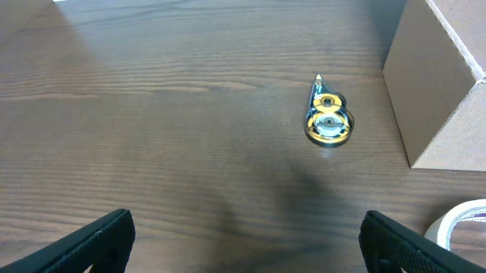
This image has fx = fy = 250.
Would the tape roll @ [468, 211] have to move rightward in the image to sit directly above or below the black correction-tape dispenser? No
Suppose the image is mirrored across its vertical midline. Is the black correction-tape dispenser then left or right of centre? Left
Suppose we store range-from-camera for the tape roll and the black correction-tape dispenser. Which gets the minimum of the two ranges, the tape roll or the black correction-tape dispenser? The tape roll
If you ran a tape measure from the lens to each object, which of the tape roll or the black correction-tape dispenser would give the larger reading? The black correction-tape dispenser
